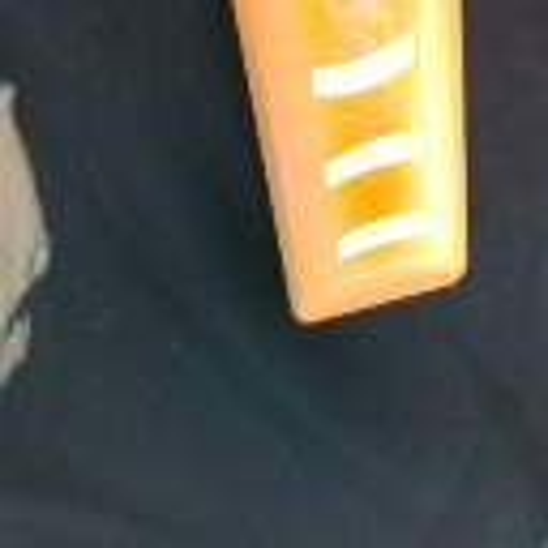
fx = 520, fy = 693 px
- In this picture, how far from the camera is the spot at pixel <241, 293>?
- 15.7 cm
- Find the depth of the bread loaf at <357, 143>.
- 11.0 cm
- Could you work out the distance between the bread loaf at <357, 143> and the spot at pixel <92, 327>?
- 9.7 cm
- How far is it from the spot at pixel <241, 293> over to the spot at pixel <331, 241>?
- 4.5 cm
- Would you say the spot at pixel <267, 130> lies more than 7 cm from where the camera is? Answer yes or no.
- yes
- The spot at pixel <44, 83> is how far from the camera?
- 13.7 cm
